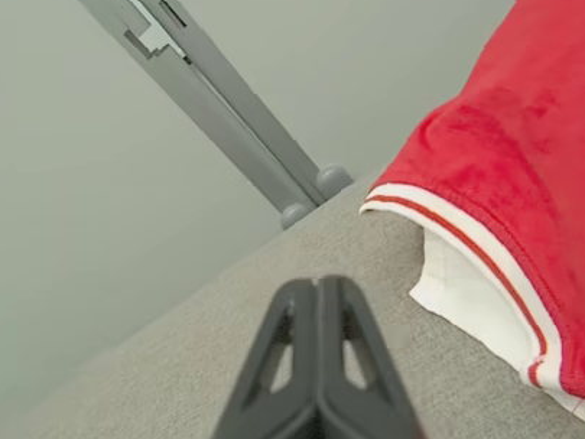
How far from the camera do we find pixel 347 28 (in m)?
0.731

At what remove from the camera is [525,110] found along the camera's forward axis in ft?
0.911

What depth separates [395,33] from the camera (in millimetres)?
737

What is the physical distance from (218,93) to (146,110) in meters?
0.078

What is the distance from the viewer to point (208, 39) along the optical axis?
0.723m

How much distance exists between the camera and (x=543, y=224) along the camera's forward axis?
10.30 inches

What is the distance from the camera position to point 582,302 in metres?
0.232

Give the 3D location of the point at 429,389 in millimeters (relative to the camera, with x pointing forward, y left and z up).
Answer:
(283, -55, -68)

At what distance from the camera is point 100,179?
0.775 meters

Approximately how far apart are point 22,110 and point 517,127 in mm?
590

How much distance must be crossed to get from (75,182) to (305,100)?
10.46 inches

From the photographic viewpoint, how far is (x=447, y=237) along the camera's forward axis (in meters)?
0.293

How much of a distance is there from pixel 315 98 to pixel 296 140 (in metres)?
0.051

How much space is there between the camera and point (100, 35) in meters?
0.708

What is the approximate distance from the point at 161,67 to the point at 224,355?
410 mm

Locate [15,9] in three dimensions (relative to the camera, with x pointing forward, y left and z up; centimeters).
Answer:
(69.1, 26.9, 20.4)

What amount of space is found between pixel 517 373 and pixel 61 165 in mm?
613

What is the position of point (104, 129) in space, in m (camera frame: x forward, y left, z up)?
(0.750, 0.198, 0.095)
